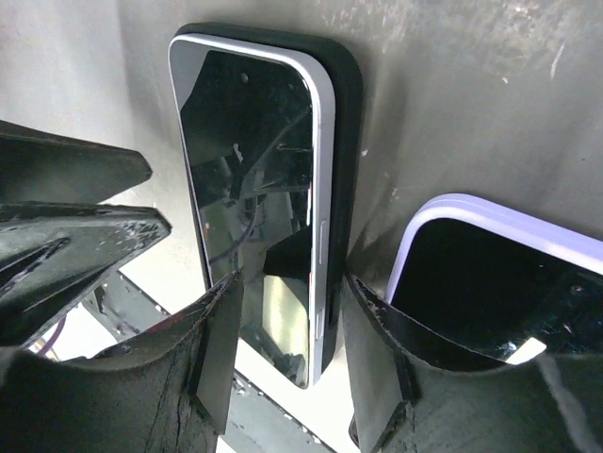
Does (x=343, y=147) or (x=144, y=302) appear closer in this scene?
(x=343, y=147)

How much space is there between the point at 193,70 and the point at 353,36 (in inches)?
2.19

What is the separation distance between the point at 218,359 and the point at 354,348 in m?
0.04

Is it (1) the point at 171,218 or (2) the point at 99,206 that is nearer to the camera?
(2) the point at 99,206

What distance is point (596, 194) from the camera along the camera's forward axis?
88 millimetres

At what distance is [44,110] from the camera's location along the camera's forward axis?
0.24 meters

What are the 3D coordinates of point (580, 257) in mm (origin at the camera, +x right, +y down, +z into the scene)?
(66, 6, 86)

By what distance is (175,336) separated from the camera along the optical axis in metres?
0.08

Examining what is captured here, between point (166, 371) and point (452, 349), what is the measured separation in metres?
0.06

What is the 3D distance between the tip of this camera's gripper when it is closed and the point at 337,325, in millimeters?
34

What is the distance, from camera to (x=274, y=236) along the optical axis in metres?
0.14

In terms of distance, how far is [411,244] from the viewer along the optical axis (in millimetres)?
111

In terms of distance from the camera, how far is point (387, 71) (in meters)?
0.10

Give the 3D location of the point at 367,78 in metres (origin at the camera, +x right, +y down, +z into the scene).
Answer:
(0.019, -0.044, 0.107)

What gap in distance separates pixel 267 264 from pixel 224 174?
0.04 metres

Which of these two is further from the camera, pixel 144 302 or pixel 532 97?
pixel 144 302

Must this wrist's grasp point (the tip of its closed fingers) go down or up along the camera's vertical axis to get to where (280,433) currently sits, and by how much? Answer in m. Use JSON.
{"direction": "down", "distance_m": 0.123}

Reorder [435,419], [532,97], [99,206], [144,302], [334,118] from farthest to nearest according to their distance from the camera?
1. [144,302]
2. [99,206]
3. [334,118]
4. [532,97]
5. [435,419]

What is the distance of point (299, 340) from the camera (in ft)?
0.52

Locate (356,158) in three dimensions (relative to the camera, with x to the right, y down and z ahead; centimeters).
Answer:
(1.8, -2.3, 12.1)

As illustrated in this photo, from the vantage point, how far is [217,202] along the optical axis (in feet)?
0.50

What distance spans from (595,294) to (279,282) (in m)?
0.10

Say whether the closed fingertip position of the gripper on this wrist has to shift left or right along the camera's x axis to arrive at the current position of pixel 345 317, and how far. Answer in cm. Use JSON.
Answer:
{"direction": "right", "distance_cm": 2.0}

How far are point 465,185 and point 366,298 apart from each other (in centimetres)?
4.4

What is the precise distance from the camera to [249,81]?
112 millimetres

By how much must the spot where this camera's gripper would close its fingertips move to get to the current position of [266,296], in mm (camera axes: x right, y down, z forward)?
(-12, 9, 11)

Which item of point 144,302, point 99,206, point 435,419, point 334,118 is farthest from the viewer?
point 144,302
